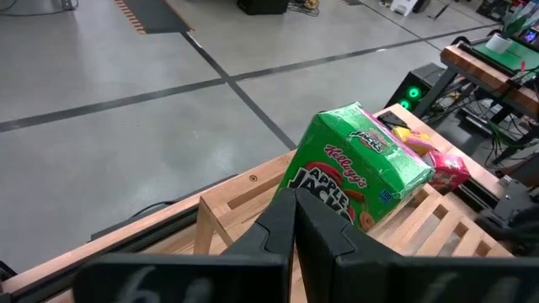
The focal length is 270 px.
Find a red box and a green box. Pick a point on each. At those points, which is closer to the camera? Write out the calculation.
Red box: pixel (451, 173), depth ≈ 47.6 cm
Green box: pixel (354, 165), depth ≈ 16.2 cm
Compare the depths: 16.2 < 47.6
Closer to the camera: green box
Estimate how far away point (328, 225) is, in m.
0.072
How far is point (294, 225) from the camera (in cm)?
7.5
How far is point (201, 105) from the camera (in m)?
1.901
